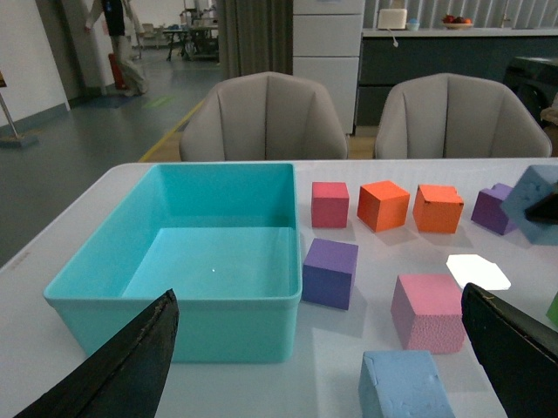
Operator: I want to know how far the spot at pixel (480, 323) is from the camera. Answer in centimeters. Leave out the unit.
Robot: 9.1
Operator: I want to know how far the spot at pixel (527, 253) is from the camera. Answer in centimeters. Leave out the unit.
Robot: 53.0
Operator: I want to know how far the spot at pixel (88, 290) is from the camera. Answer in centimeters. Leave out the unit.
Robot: 38.0
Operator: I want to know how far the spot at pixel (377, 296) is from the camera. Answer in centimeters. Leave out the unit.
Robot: 45.5
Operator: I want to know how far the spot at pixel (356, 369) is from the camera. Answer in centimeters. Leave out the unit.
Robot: 36.2
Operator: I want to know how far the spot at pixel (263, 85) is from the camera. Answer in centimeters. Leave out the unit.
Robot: 104.1
